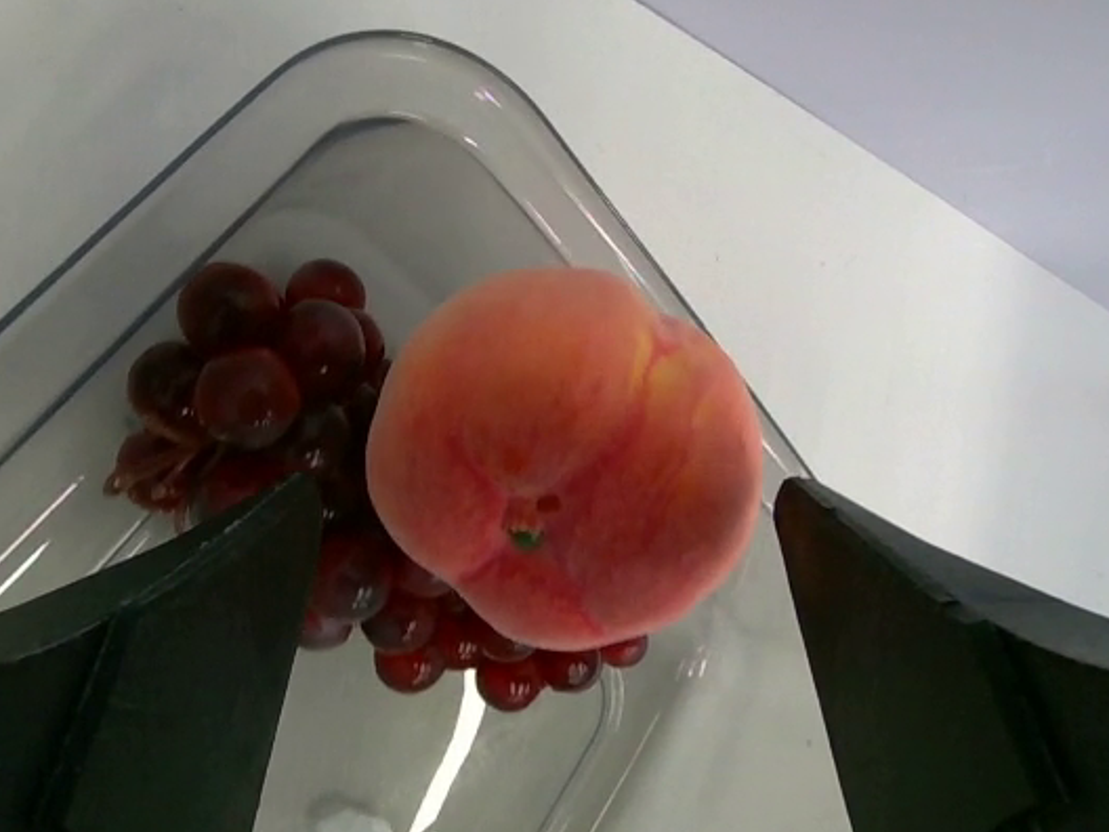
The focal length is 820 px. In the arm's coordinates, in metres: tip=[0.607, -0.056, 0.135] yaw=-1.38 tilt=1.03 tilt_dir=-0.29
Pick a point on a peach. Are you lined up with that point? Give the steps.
Peach: pixel (563, 454)
Going straight down, the gripper lands at: (553, 500)
Offset right in the image ≈ 0.000 m
Offset up in the image ≈ 0.008 m
Image right, in the arm's axes = (cos(yaw), sin(yaw)) = (cos(-1.38), sin(-1.38)) = (0.190, -0.982)
Image up, in the arm's axes = (-sin(yaw), cos(yaw)) = (0.982, 0.190)
Move = offset right × image right + offset up × image up = 0.000 × (0.190, -0.982) + 0.008 × (0.982, 0.190) = (0.008, 0.002) m
Goal = tip + move = (0.607, -0.056) + (0.008, 0.002) = (0.615, -0.054) m
Distance to move = √(0.008² + 0.002²) = 0.008 m
Lined up (within 0.02 m)? 0.008 < 0.02, so yes
